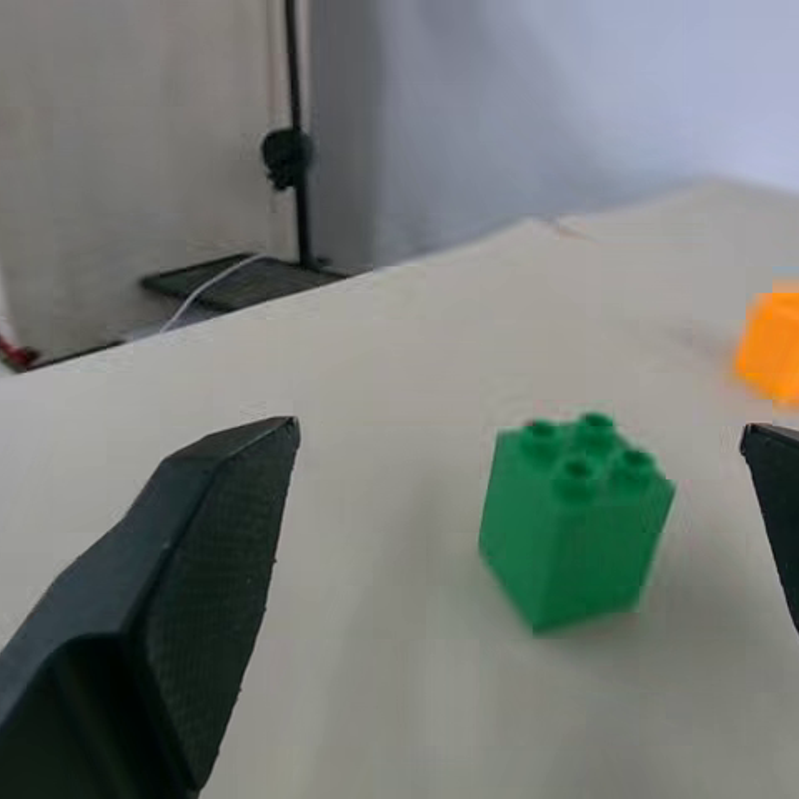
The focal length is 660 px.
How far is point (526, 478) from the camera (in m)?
0.14
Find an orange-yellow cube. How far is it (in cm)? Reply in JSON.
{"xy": [796, 340], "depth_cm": 25.4}
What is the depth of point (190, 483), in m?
0.07
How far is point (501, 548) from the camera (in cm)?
15.7
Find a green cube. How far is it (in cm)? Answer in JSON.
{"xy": [573, 521], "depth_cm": 13.4}
